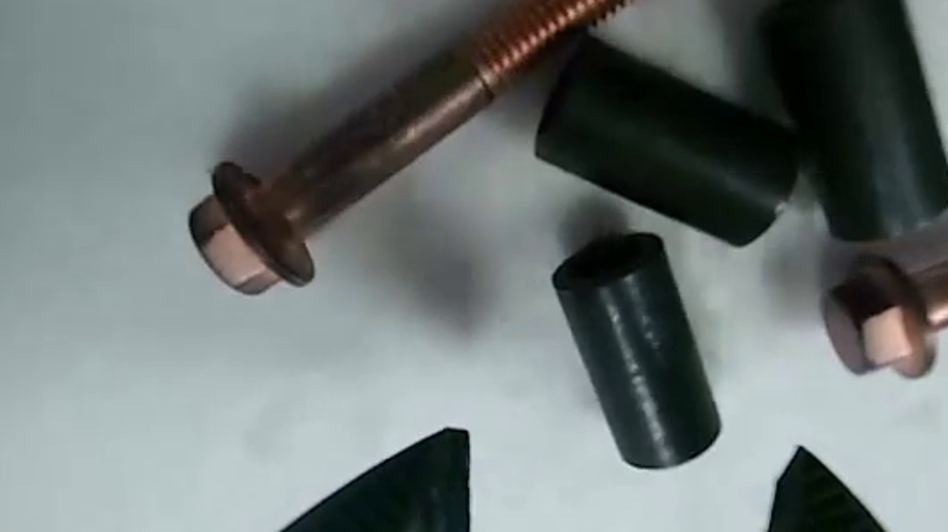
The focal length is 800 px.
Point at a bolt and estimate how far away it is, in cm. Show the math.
Pixel: (413, 104)
Endpoints: (206, 258), (621, 6)
Apparent span = sqrt((621 - 206)**2 + (258 - 6)**2) = 486 px
Actual span ~ 6.7 cm
Depth = focal length * actual span / apparent span = 800 * 6.7 / 486 = 11.0 cm
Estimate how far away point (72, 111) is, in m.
0.118
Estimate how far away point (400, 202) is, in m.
0.125
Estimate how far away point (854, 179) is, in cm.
11.4
